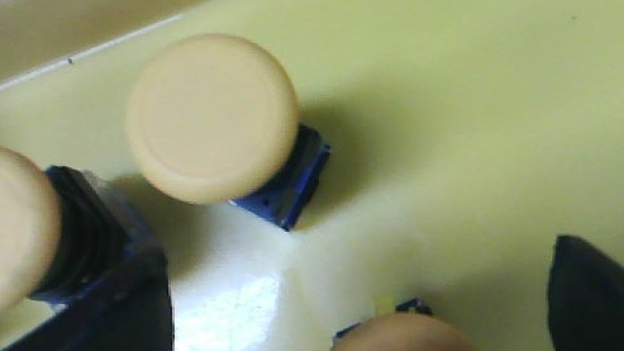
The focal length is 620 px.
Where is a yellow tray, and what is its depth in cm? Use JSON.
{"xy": [514, 23], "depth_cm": 22.1}
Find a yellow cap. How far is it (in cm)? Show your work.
Pixel: (213, 109)
Endpoints: (129, 141), (295, 95)
Size in pixels = sqrt((295 - 129)**2 + (141 - 95)**2) = 172 px
True size ~ 3.7 cm
Depth = focal length * true size / size in pixels = 620 * 3.7 / 172 = 13.3 cm
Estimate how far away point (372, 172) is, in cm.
20.9
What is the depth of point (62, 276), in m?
0.158
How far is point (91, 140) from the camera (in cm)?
21.5
